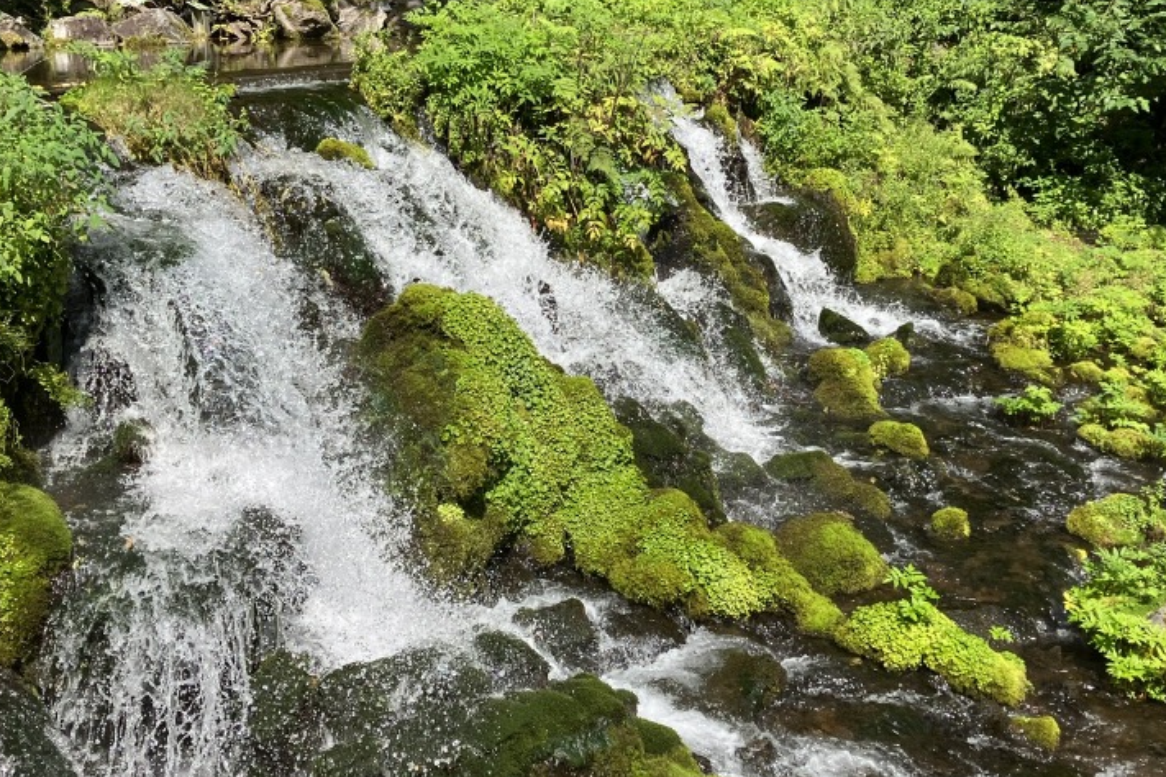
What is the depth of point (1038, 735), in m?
6.195
